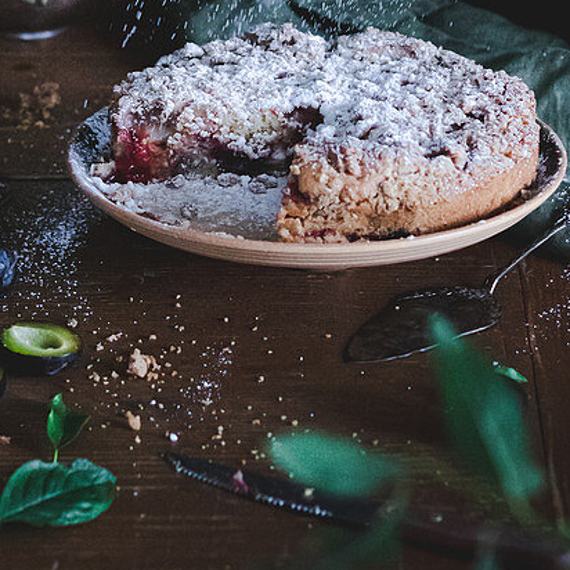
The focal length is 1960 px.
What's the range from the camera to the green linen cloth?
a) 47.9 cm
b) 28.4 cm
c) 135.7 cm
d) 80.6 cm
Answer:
c
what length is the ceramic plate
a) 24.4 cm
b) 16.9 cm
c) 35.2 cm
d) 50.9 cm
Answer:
a
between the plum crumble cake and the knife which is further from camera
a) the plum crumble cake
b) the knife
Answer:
a
